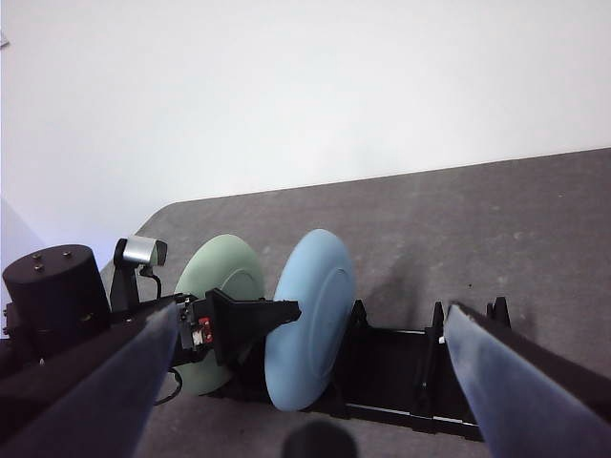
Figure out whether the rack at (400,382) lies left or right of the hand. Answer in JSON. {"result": "right"}
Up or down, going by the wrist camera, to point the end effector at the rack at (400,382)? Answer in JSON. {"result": "down"}
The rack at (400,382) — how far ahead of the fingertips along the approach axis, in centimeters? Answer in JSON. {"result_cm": 28.0}
